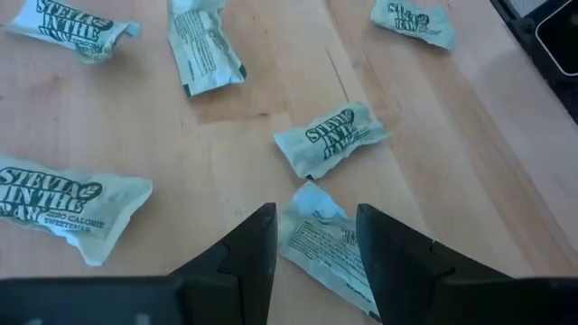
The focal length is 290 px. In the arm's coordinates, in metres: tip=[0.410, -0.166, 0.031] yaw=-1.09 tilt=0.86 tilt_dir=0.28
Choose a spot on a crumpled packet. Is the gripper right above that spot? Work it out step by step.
Crumpled packet: at (318, 236)
Spot straight below the gripper: (310, 223)
Offset right in the image ≈ 0.003 m
Offset up in the image ≈ -0.005 m
Image right, in the arm's axes = (cos(yaw), sin(yaw)) = (cos(-1.09), sin(-1.09)) = (0.462, -0.887)
Image up, in the arm's axes = (-sin(yaw), cos(yaw)) = (0.887, 0.462)
Move = offset right × image right + offset up × image up = 0.003 × (0.462, -0.887) + (-0.005) × (0.887, 0.462) = (-0.003, -0.005) m
New position = tip + move = (0.410, -0.166) + (-0.003, -0.005) = (0.407, -0.171) m
Length of the move = √((-0.003)² + (-0.005)²) = 0.006 m
Lined up (within 0.02 m)? 0.006 < 0.02, so yes
